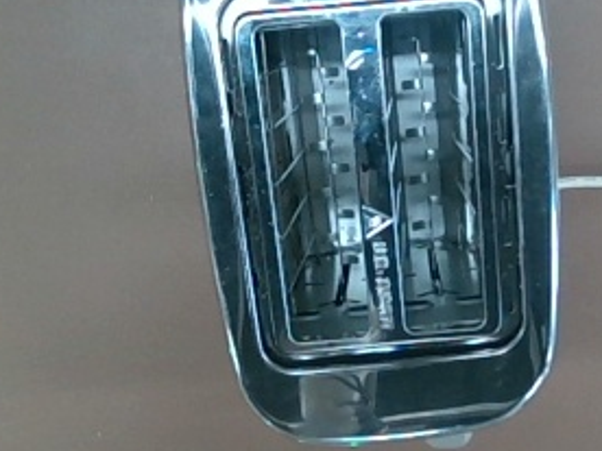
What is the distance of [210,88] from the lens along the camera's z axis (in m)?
0.361

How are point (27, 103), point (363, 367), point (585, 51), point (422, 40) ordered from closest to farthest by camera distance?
point (422, 40) → point (363, 367) → point (585, 51) → point (27, 103)

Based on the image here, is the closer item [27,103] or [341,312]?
[341,312]

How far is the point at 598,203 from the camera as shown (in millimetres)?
534

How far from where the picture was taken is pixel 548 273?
1.202 ft

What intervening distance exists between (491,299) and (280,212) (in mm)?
102

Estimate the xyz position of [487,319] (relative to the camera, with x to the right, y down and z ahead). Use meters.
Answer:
(0.084, 0.042, 0.374)

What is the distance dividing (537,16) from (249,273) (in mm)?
164

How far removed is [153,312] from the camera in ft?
1.899

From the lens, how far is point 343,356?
381mm

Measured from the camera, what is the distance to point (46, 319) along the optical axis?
58.7 centimetres

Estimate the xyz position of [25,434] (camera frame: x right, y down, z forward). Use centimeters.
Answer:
(-19.1, 14.7, 60.7)

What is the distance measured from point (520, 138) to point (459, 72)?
38 millimetres

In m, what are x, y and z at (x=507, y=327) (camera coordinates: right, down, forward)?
(0.093, 0.046, 0.372)

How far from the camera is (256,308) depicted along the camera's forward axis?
1.246 ft

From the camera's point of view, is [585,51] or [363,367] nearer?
[363,367]

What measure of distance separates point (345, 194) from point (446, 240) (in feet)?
0.171

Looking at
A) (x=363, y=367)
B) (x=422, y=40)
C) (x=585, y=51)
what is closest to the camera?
(x=422, y=40)

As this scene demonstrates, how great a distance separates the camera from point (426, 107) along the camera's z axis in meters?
0.375

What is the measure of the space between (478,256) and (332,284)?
0.222ft

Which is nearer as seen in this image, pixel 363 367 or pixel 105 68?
pixel 363 367

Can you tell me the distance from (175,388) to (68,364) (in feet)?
0.243

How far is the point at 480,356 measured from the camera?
37.4cm
